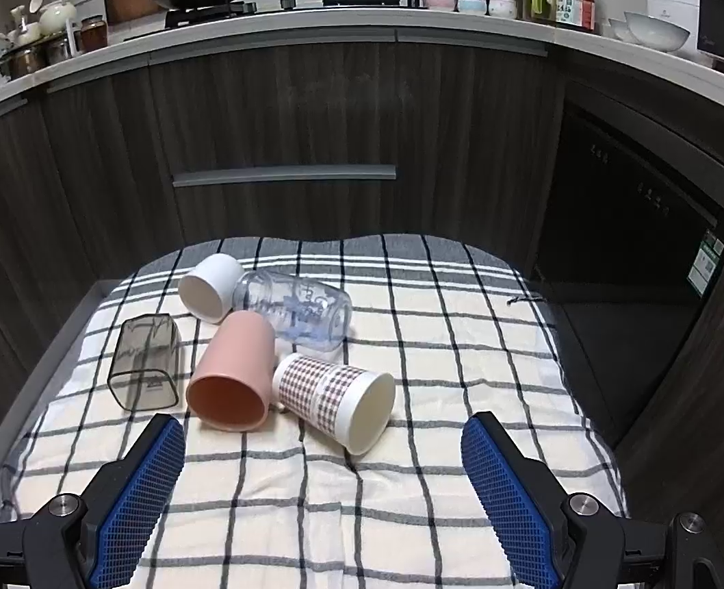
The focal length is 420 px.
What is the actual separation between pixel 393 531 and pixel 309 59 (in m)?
0.924

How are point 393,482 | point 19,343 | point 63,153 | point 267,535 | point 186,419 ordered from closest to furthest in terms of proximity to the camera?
point 267,535 < point 393,482 < point 186,419 < point 19,343 < point 63,153

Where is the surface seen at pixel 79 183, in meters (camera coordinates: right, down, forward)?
(-0.832, -0.340, 1.021)

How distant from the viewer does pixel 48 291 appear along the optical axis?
0.989 m

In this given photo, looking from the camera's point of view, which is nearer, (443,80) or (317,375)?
(317,375)

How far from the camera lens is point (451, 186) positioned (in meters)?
1.045

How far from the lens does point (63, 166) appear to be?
98.0 cm

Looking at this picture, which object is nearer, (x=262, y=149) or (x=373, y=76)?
(x=373, y=76)

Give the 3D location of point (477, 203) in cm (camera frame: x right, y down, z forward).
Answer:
(30.9, -23.9, 107.1)

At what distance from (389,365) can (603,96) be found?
2.278 ft

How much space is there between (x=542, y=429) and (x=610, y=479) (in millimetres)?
86

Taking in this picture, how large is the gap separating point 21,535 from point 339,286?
499mm

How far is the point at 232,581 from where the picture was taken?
25.1 centimetres

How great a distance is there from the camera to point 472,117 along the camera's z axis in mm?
931

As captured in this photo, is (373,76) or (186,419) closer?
(186,419)

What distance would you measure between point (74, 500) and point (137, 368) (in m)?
0.336

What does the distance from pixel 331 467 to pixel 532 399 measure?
0.212 m

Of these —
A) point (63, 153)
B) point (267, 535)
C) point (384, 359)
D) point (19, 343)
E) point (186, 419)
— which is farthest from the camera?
point (63, 153)

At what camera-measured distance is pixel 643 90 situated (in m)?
0.537

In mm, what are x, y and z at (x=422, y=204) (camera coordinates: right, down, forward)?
(160, -234, 1080)

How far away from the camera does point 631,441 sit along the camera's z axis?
0.606 meters

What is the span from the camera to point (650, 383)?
0.572 metres

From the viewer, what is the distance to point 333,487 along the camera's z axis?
1.063 ft
